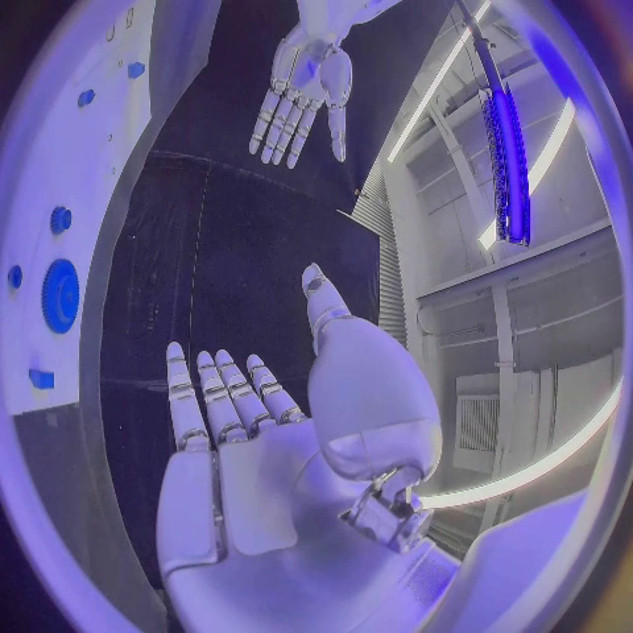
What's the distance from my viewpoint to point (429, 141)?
1.714 m from the camera.

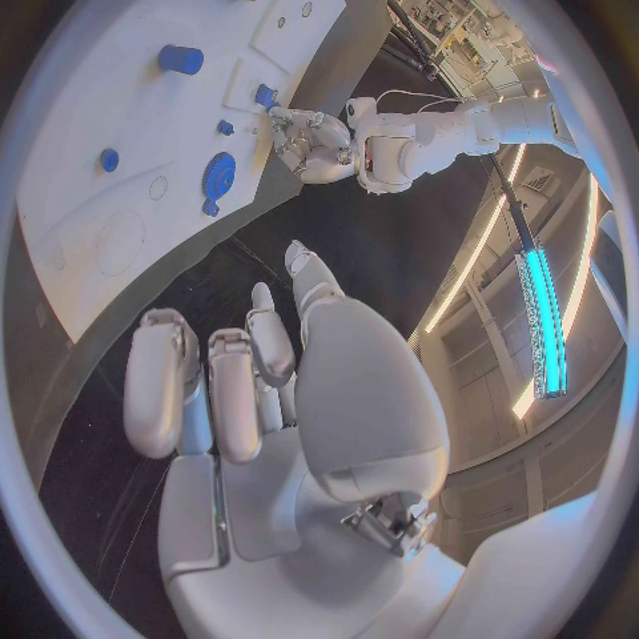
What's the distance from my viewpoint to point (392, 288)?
1.111 m from the camera.

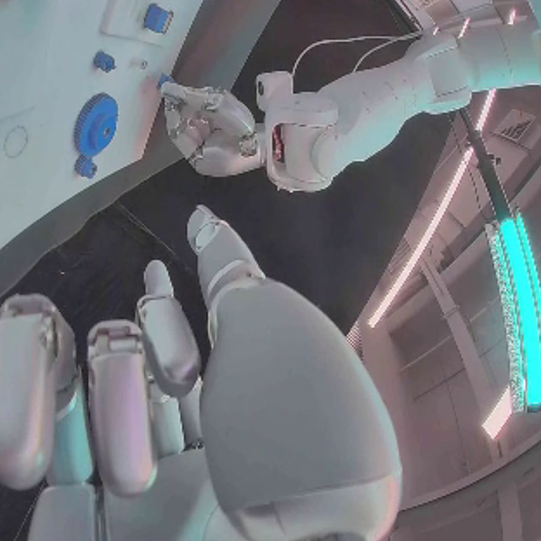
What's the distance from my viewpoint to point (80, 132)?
0.172 m from the camera.

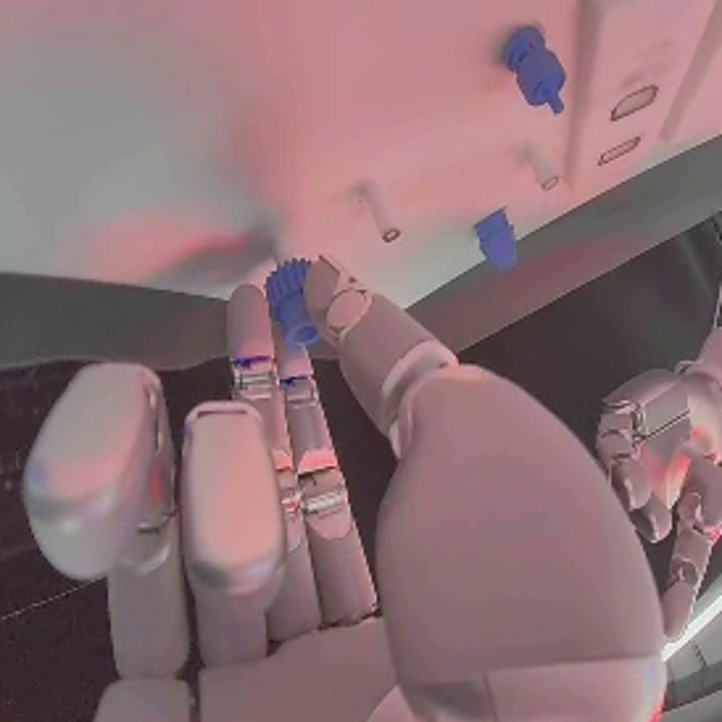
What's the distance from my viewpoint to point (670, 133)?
0.140 m from the camera.

